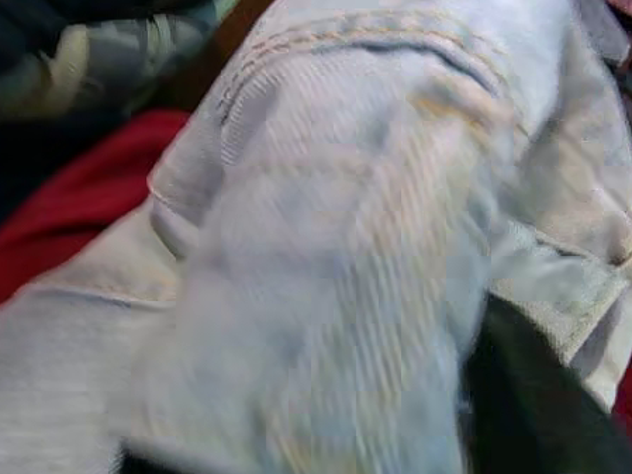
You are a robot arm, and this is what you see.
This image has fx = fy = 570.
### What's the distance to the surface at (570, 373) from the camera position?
It's roughly 3.0in from the lens.

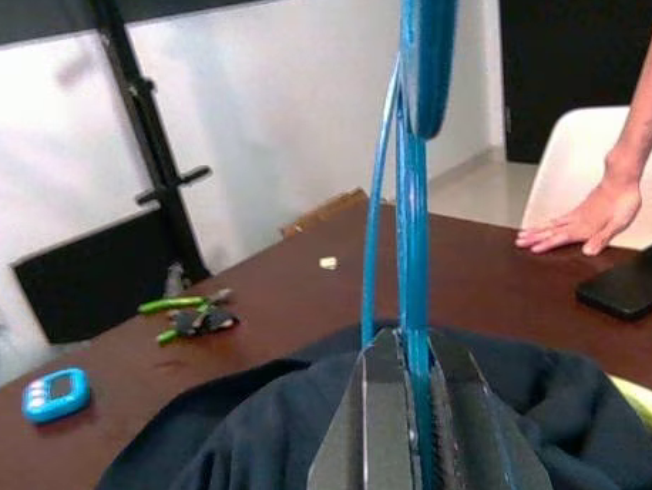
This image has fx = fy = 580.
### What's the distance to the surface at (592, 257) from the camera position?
It's roughly 26.7in from the lens.

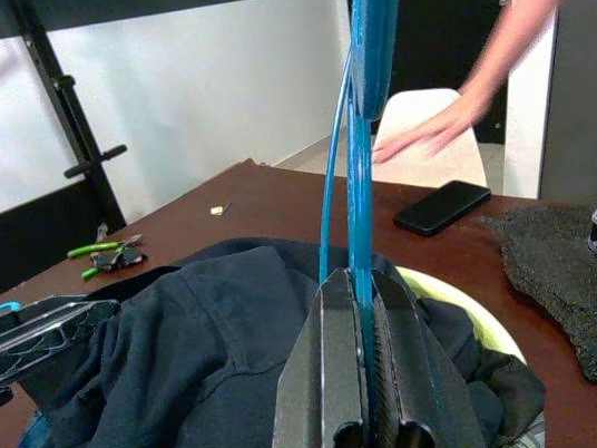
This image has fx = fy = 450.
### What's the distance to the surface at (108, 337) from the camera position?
It's roughly 10.6in from the lens.

